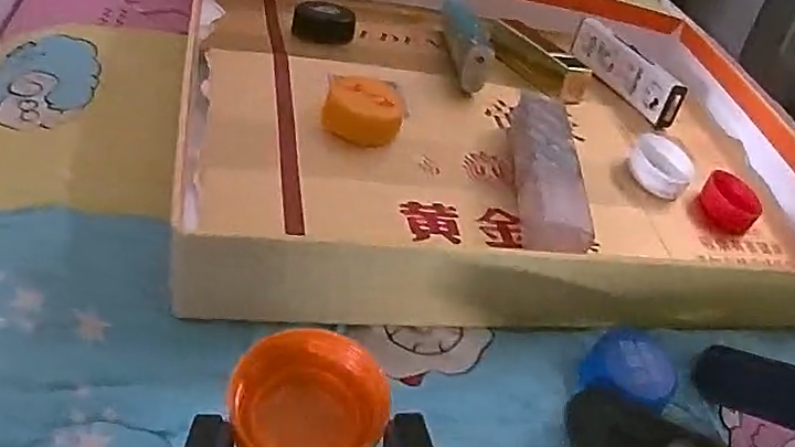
Question: Split the photo with one vertical cut so the black cap at column 322, row 21 and the red cap at column 731, row 198 land in different parts: is the red cap at column 731, row 198 in the left or right part?
Answer: right

Question: From the camera's viewpoint, would 'go right of the white cap at column 663, row 162' be a good hint for finding the black cap at column 322, row 21?
Answer: no

Question: Looking from the camera, on which side of the yellow-orange cap at column 361, row 107 would you find the red cap at column 731, row 198, left or right?
Answer: right

Question: Treating the image as a 2D array with row 0 at the bottom, is the red cap at column 731, row 198 in a lower-numbered row than the yellow-orange cap at column 361, row 107?
Answer: yes

Question: Would the blue cap at column 629, row 366 take up more of the picture if it were relocated to the black cap at column 322, row 21's position?
Answer: no

Question: Suppose the image is rotated so its right edge becomes the top edge. Would the white cap at column 663, row 162 be below or above the yellow-orange cap at column 361, row 107?
Answer: above

